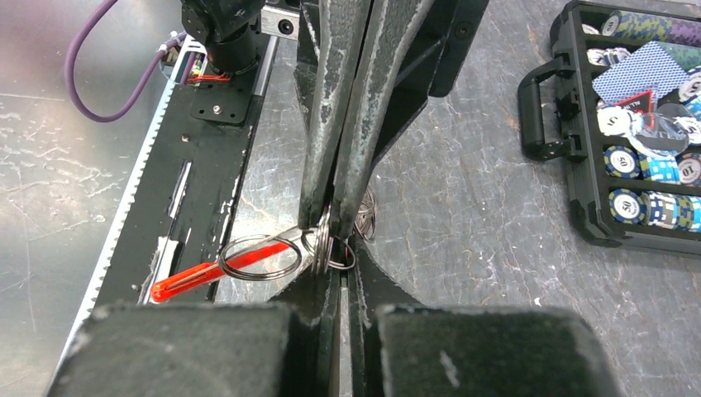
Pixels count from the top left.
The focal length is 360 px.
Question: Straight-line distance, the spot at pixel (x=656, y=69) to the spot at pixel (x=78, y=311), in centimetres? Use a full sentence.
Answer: In the real scene, the spot at pixel (x=656, y=69) and the spot at pixel (x=78, y=311) are separated by 70.9 centimeters, point to point.

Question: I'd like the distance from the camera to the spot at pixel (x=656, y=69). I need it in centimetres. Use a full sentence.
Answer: The distance from the camera to the spot at pixel (x=656, y=69) is 42.7 centimeters.

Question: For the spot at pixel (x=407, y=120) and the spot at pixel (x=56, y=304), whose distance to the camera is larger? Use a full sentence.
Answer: Depth comparison of the spot at pixel (x=407, y=120) and the spot at pixel (x=56, y=304): the farther is the spot at pixel (x=56, y=304).

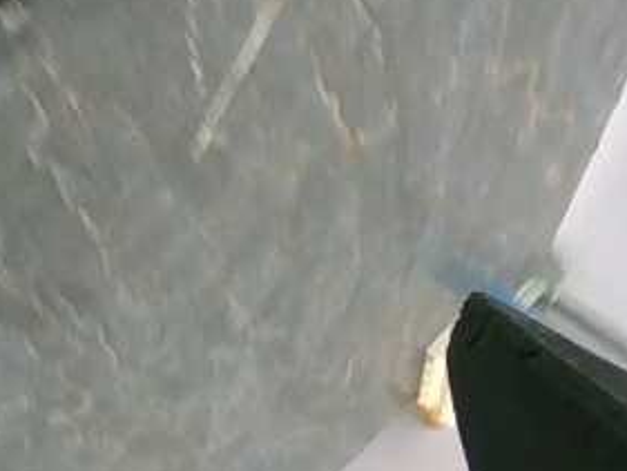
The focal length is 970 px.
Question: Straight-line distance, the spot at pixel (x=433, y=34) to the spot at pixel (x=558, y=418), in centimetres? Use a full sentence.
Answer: In the real scene, the spot at pixel (x=433, y=34) and the spot at pixel (x=558, y=418) are separated by 21.5 centimeters, point to point.

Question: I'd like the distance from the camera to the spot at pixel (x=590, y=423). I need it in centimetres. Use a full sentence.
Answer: The distance from the camera to the spot at pixel (x=590, y=423) is 10.3 centimeters.

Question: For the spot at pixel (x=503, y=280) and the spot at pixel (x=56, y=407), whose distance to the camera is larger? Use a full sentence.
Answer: Depth comparison of the spot at pixel (x=503, y=280) and the spot at pixel (x=56, y=407): the farther is the spot at pixel (x=503, y=280).

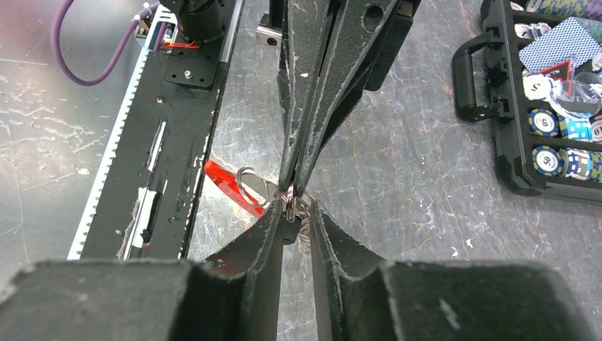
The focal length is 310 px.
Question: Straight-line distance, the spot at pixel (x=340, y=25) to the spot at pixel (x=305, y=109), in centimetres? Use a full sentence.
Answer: In the real scene, the spot at pixel (x=340, y=25) and the spot at pixel (x=305, y=109) are separated by 3.6 centimeters, point to point.

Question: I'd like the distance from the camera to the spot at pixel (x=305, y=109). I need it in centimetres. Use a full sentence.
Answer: The distance from the camera to the spot at pixel (x=305, y=109) is 13.1 centimeters.

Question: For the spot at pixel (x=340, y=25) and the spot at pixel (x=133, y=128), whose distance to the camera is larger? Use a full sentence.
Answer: Depth comparison of the spot at pixel (x=340, y=25) and the spot at pixel (x=133, y=128): the farther is the spot at pixel (x=133, y=128).

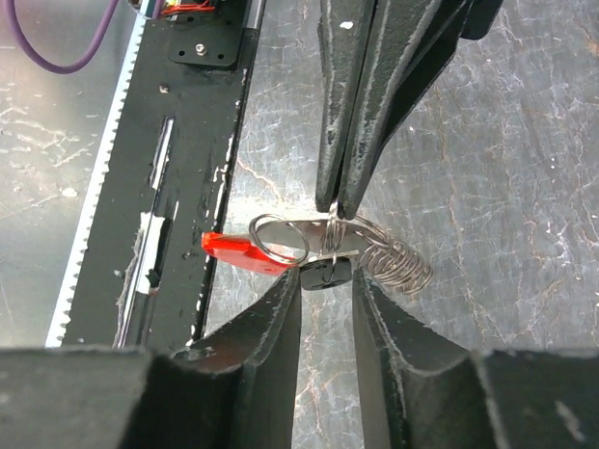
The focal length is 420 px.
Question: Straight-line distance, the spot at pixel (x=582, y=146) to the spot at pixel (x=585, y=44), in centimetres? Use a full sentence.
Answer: In the real scene, the spot at pixel (x=582, y=146) and the spot at pixel (x=585, y=44) are separated by 10.9 centimeters, point to point.

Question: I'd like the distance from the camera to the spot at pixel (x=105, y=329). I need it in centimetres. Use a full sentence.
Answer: The distance from the camera to the spot at pixel (x=105, y=329) is 36.8 centimeters.

